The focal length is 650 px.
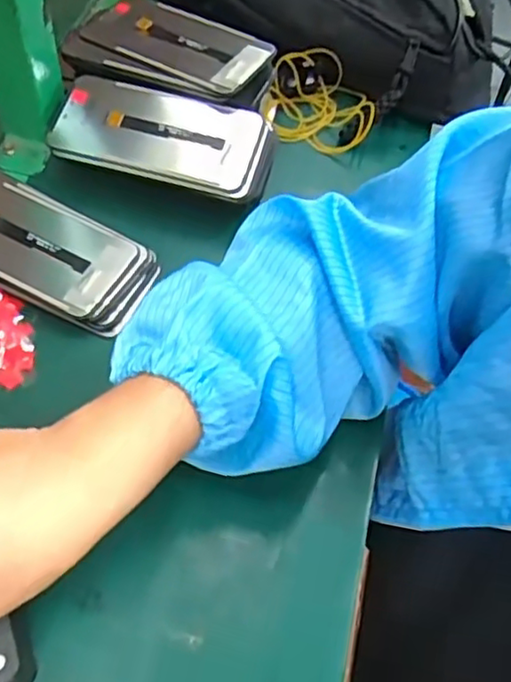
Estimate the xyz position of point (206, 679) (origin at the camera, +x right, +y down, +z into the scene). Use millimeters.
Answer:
(-27, 182, 358)

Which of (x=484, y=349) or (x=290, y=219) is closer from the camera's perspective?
(x=484, y=349)

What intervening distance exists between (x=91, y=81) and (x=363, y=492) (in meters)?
0.37

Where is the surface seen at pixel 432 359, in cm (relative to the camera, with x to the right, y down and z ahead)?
(10.1, 1.0, 38.0)

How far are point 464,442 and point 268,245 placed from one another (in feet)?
0.50

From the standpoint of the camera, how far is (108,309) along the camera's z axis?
44.6cm

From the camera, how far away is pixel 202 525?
38.9 centimetres

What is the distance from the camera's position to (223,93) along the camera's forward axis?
0.50m

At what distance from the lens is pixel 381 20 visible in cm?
54.8

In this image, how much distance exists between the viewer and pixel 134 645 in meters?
0.36

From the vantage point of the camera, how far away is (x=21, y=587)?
0.897ft

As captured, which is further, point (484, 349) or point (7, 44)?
point (7, 44)

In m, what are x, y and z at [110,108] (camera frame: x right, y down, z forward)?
(-0.114, -0.182, 0.502)

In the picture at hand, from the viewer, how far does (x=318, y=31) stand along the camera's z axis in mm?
590

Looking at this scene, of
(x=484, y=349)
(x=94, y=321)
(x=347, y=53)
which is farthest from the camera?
(x=347, y=53)

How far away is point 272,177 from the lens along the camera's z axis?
22.41 inches

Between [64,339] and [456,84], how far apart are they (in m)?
0.41

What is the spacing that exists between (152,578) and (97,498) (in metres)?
0.12

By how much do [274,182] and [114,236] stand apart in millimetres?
167

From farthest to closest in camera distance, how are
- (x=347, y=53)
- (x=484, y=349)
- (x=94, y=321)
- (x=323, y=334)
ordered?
(x=347, y=53) → (x=94, y=321) → (x=323, y=334) → (x=484, y=349)

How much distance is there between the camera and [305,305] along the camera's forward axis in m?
0.35

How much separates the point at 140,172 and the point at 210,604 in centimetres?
30.1

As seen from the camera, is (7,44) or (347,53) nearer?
(7,44)
